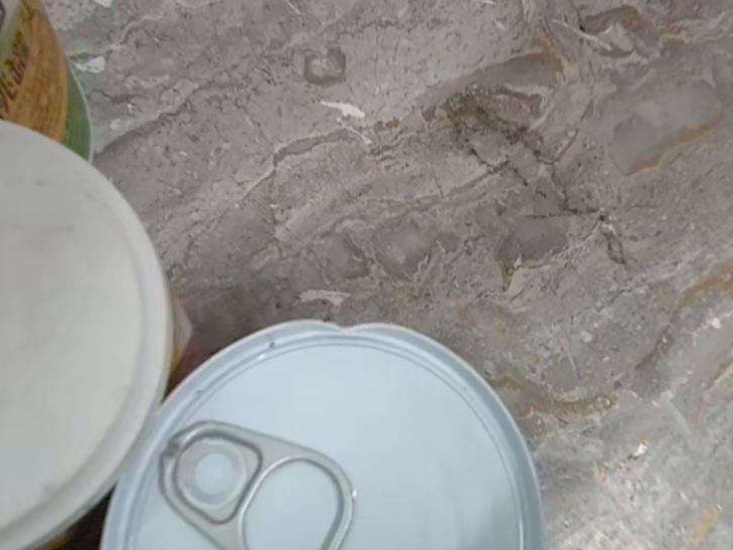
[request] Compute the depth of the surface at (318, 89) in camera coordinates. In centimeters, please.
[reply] The surface at (318, 89) sits about 21.0 cm away.
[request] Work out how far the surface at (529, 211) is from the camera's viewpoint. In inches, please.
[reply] I'd estimate 8.2 in.
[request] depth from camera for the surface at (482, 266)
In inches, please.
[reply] That's 7.9 in.
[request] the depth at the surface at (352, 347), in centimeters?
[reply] I'd estimate 13.0 cm.
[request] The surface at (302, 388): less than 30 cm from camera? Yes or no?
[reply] yes
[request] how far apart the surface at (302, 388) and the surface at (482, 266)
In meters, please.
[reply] Roughly 0.091 m.
